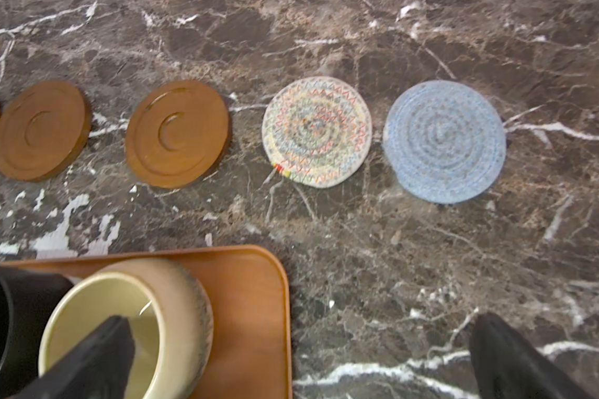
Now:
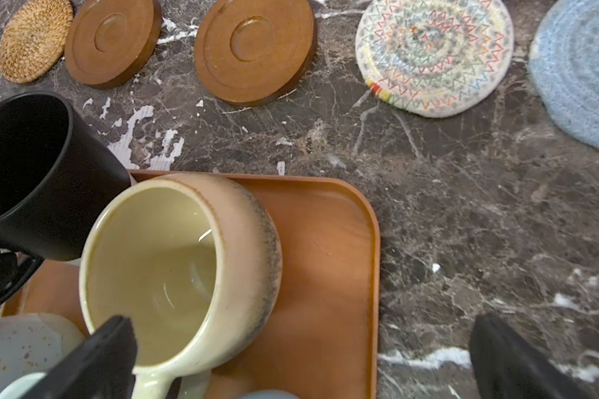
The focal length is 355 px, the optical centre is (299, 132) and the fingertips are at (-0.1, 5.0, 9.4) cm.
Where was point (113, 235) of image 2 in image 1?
[65, 325]
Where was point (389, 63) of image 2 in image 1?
[288, 147]
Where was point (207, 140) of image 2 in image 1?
[142, 221]
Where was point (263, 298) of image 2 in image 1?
[198, 353]
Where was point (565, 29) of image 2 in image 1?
[403, 118]
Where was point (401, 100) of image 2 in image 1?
[298, 176]
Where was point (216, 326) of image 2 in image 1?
[162, 383]
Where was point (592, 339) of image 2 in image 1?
[435, 338]
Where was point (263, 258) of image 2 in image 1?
[196, 321]
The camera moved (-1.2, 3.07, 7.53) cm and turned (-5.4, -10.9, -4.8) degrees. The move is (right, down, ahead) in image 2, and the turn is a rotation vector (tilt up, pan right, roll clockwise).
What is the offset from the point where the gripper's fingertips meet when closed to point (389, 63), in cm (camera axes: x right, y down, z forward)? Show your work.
Same point in image 1: (288, 147)
Lens distortion: small, but non-square pixels can throw off triangulation
Depth ≈ 25.6 cm
Right of the camera ≈ 6.5 cm
Down from the camera ≈ -4.7 cm
Offset = (right, down, depth) - fingertips = (6.5, -4.7, 25.6) - (-0.1, 5.0, 9.4) = (6.6, -9.7, 16.2) cm
Between the fingers? no
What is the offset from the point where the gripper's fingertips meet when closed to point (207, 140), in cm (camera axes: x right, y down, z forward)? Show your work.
Same point in image 1: (142, 221)
Lens distortion: small, but non-square pixels can throw off triangulation
Depth ≈ 29.4 cm
Right of the camera = (x - centre x) · depth / focal length = (207 - 299) · 29.4 / 355 = -7.6 cm
Down from the camera = (y - centre y) · depth / focal length = (140 - 132) · 29.4 / 355 = 0.7 cm
Offset = (right, down, depth) - fingertips = (-7.6, 0.7, 29.4) - (-0.1, 5.0, 9.4) = (-7.5, -4.3, 20.0) cm
Between the fingers? no
